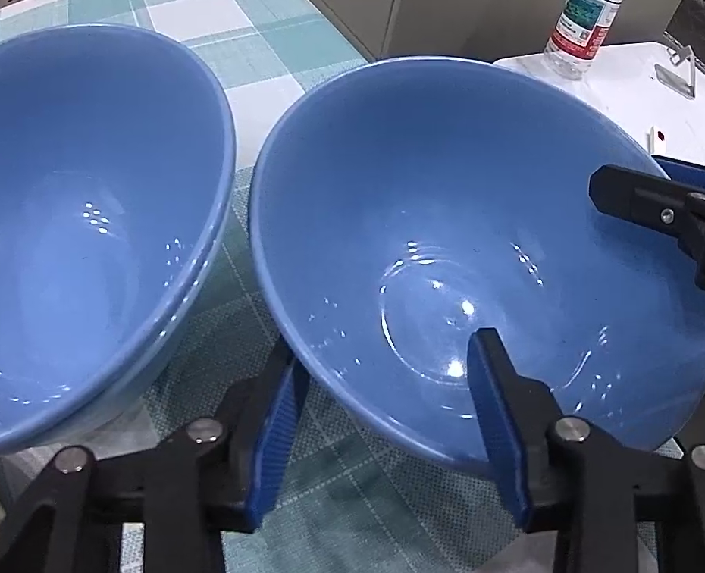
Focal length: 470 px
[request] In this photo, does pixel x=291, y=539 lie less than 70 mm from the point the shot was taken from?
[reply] No
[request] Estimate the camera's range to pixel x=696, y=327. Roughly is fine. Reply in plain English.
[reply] Approximately 133 mm.
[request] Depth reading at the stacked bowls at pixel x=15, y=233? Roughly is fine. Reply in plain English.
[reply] 175 mm from the camera.
